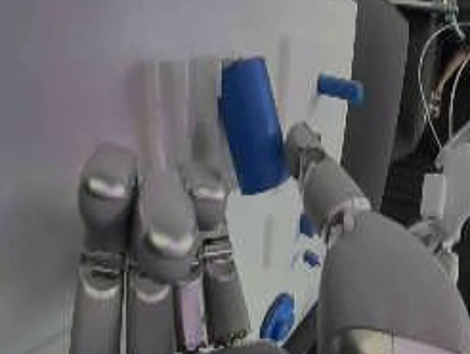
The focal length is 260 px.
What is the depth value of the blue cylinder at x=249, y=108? 13.6 cm
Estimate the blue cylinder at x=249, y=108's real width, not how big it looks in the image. 3.0 cm
